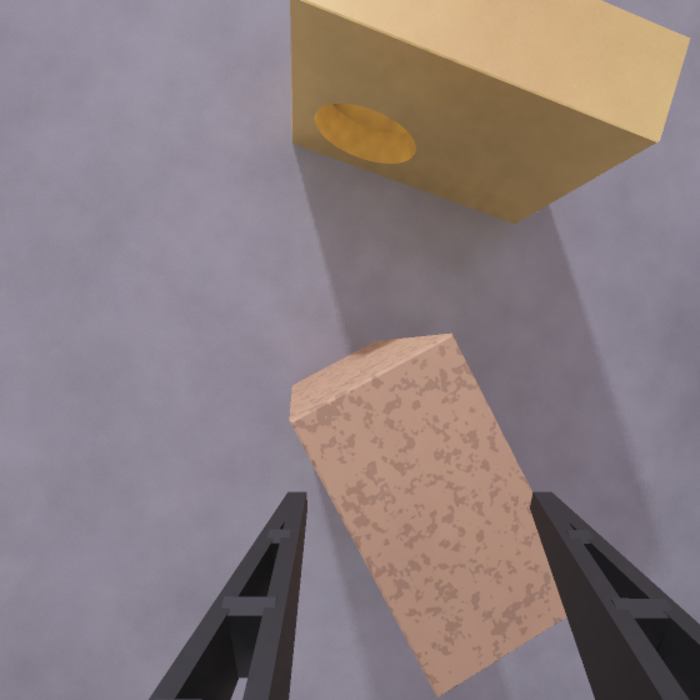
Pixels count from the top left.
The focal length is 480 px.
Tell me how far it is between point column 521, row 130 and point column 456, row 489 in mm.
142
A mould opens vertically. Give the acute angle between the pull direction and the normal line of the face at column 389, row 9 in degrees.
0
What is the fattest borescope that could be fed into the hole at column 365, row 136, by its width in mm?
52
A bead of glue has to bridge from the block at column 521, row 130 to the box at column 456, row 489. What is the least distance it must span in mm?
91
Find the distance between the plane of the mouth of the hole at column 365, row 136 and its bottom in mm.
17
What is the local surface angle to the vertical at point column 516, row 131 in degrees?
0
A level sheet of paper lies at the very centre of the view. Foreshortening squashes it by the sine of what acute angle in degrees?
84
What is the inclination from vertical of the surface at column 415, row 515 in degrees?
90
